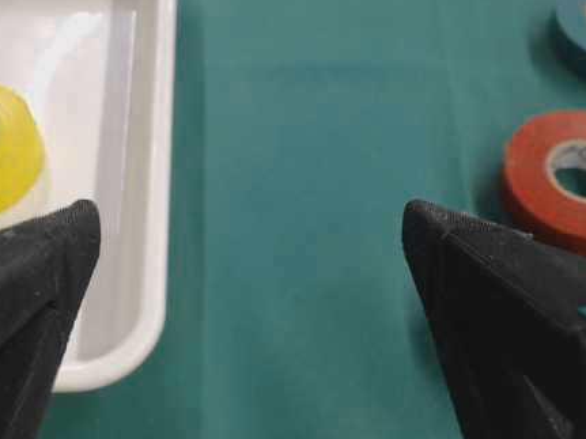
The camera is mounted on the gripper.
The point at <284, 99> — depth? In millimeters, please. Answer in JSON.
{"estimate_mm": 452}
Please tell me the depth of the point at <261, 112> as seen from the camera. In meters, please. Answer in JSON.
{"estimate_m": 0.448}
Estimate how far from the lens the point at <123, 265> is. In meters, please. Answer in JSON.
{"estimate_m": 0.394}
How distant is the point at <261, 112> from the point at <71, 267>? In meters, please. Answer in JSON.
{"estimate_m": 0.307}
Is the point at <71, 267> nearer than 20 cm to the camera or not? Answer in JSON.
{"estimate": true}
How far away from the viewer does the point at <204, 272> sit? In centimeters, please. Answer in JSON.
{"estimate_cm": 39.5}
